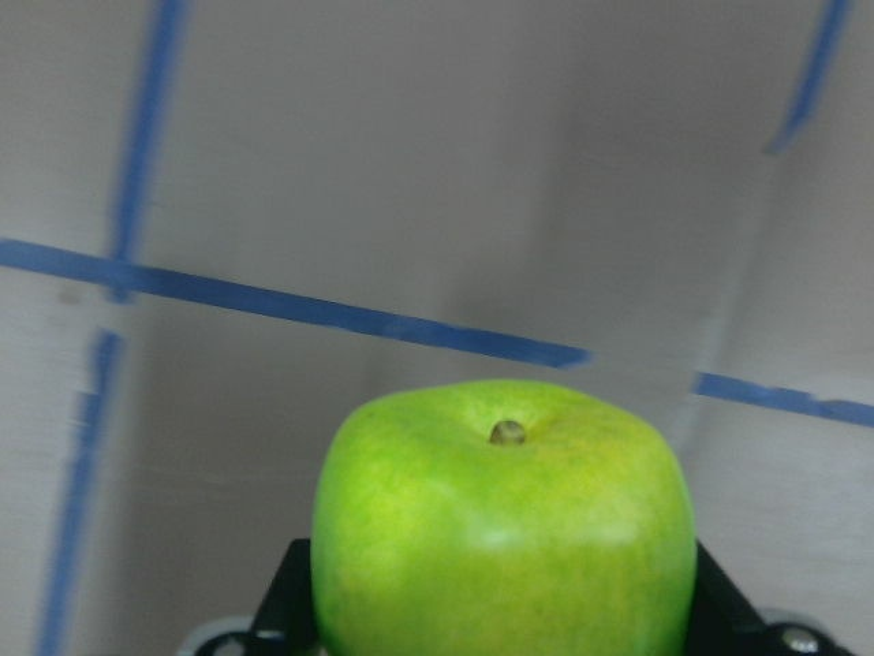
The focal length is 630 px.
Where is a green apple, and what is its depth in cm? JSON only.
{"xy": [508, 518], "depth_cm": 11.9}
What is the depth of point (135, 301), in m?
0.234
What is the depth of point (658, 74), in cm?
24.6
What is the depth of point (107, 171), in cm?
22.4
